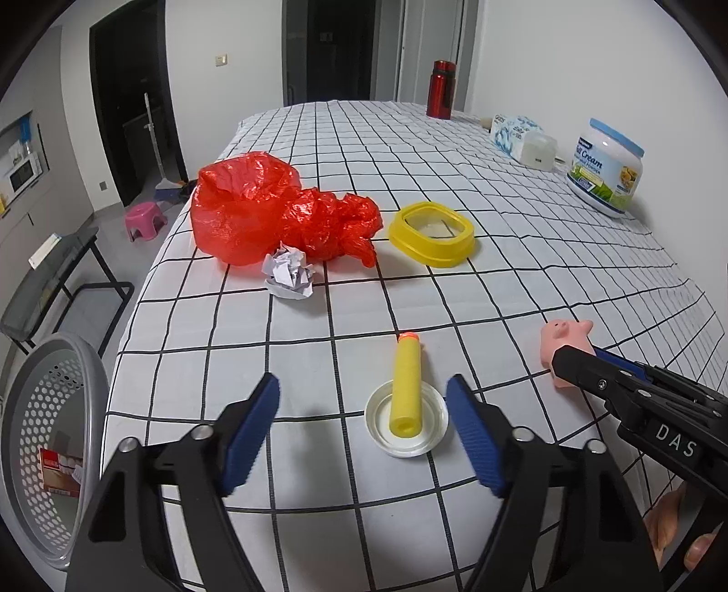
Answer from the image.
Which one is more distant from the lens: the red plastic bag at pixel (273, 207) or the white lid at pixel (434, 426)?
the red plastic bag
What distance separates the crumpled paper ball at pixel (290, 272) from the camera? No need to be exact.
171 millimeters
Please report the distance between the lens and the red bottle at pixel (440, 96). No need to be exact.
603 millimeters
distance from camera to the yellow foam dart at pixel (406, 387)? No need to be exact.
122 millimeters
